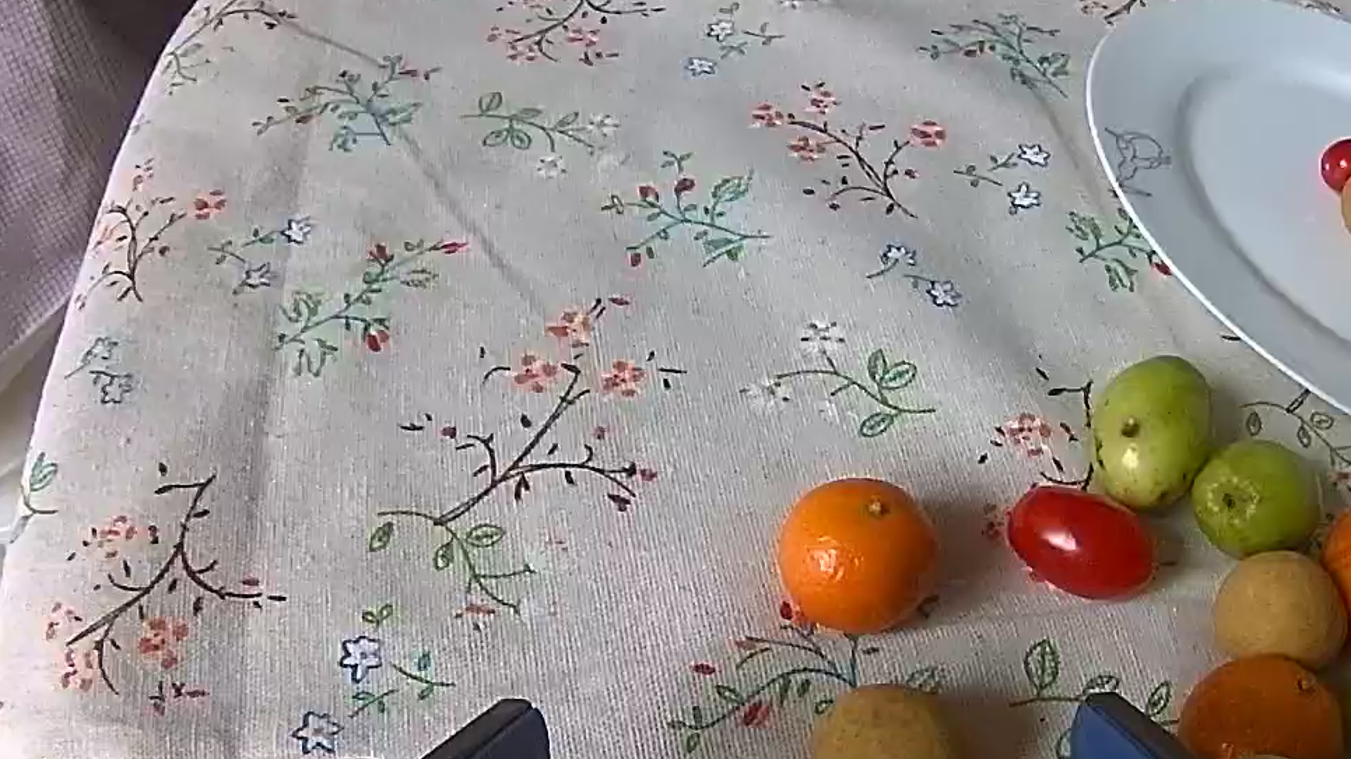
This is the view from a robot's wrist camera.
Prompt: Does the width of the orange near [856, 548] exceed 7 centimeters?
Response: No.

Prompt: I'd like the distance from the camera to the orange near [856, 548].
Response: 7.4 inches.

